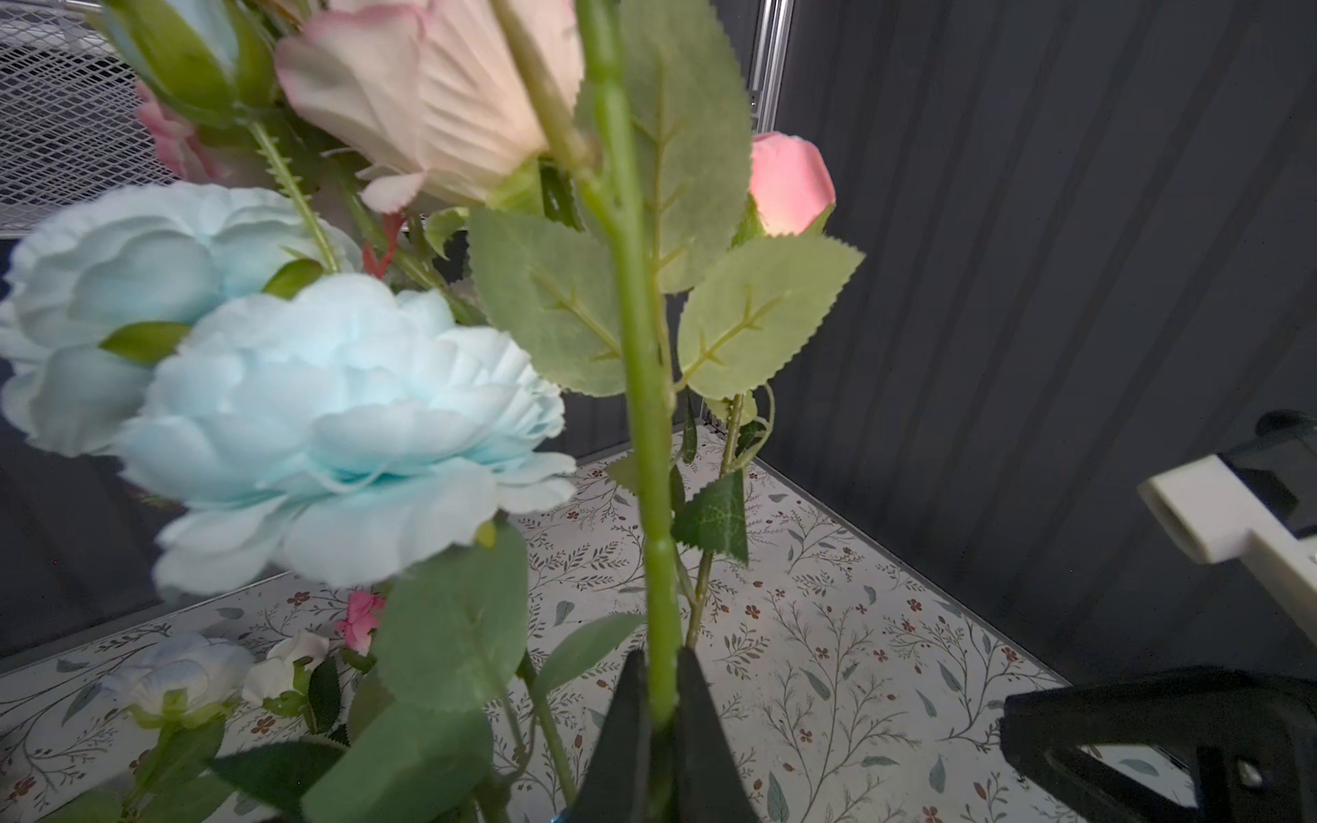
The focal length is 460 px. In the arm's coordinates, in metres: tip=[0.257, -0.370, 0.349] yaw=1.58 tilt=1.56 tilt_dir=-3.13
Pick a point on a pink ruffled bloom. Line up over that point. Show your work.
Pink ruffled bloom: at (793, 190)
Going straight down, the gripper lands at: (655, 679)
Offset right in the picture ≈ 0.046 m
Offset up in the picture ≈ 0.131 m
Picture right, in the arm's axes = (cos(yaw), sin(yaw)) = (cos(1.58), sin(1.58)) = (-0.009, 1.000)
Picture up, in the arm's axes = (-sin(yaw), cos(yaw)) = (-1.000, -0.009)
Move = offset right × picture right + offset up × picture up = 0.046 × (-0.009, 1.000) + 0.131 × (-1.000, -0.009) = (-0.131, 0.045) m
Goal = tip + move = (0.257, -0.370) + (-0.131, 0.045) = (0.126, -0.325) m
Length of the move = √((-0.131)² + 0.045²) = 0.139 m
Lined up already (within 0.02 m)? 0.139 ≥ 0.02, so no
